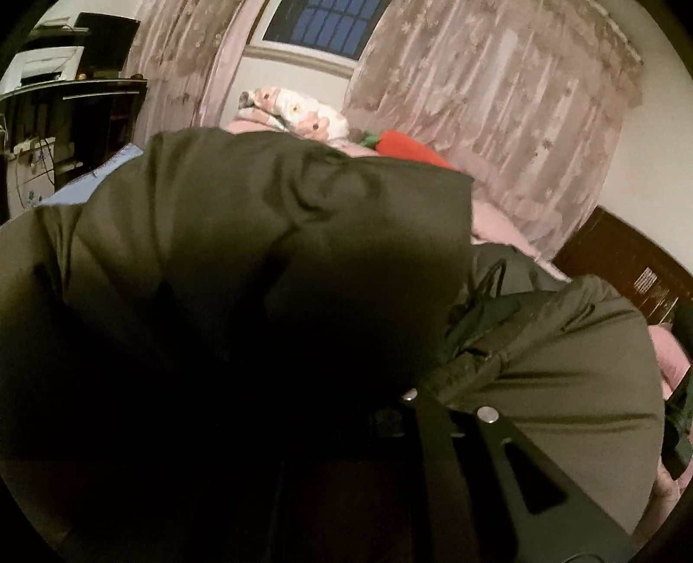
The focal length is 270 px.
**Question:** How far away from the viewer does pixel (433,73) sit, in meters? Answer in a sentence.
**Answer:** Pixel (433,73) lies at roughly 0.910 meters from the camera.

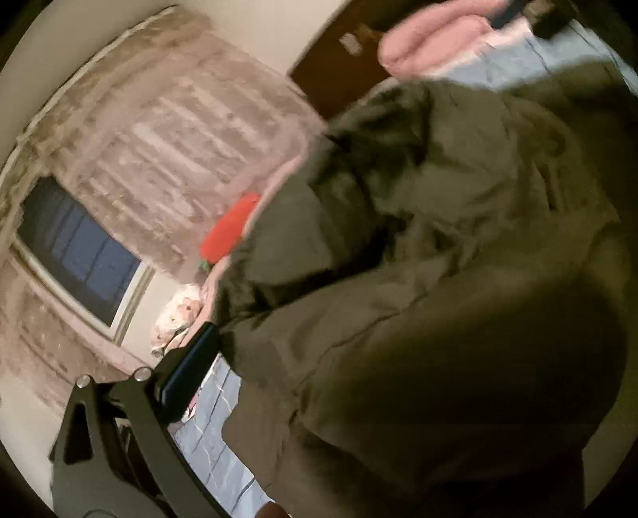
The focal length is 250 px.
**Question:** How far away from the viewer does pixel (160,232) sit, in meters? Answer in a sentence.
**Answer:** Pixel (160,232) lies at roughly 1.173 meters from the camera.

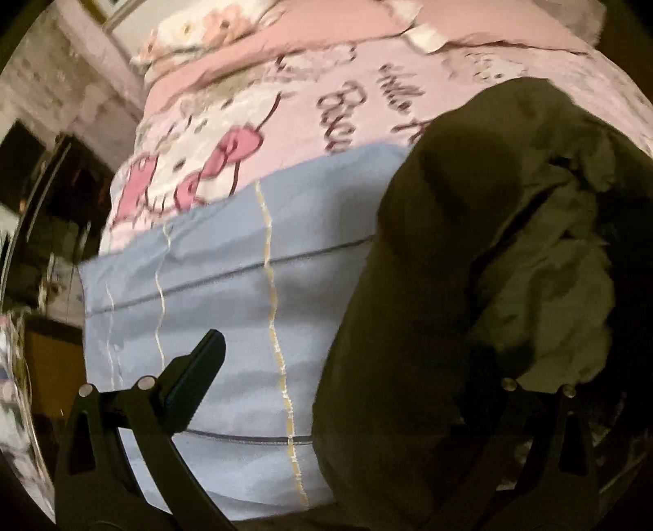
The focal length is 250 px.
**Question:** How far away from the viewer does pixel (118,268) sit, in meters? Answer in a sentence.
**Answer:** Pixel (118,268) lies at roughly 0.308 meters from the camera.

